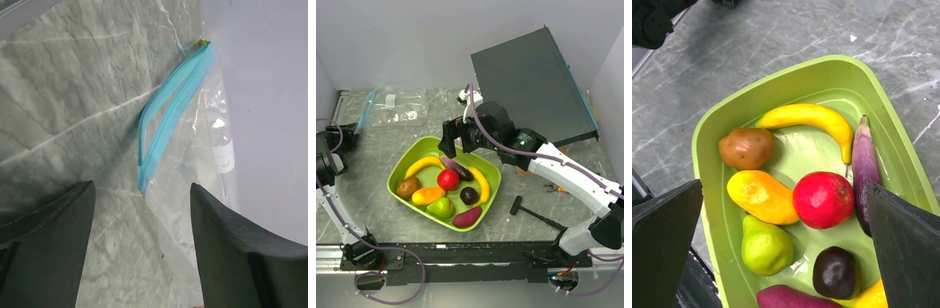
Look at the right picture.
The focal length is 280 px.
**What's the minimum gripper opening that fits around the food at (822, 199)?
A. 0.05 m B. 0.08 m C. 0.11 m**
B

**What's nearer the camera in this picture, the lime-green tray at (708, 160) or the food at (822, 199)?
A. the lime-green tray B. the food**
B

